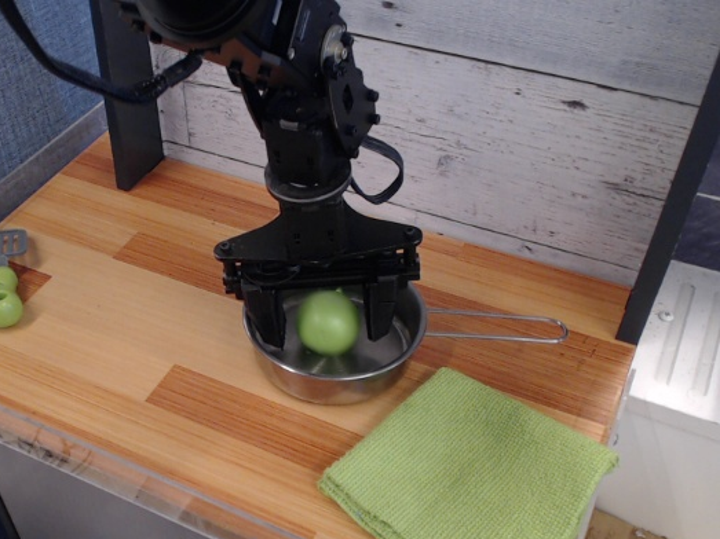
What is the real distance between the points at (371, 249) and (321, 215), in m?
0.036
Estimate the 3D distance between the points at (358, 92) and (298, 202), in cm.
5.3
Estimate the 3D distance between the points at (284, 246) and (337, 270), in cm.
3.1
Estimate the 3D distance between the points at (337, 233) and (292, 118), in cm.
6.5
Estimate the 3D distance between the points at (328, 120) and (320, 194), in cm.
3.4
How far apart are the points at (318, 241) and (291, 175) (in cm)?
4.0
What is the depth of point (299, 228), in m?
0.392
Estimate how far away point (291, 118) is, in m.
0.351
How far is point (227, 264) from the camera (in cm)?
42.2
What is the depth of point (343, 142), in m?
0.351
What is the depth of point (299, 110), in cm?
35.4
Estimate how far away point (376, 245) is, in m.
0.408
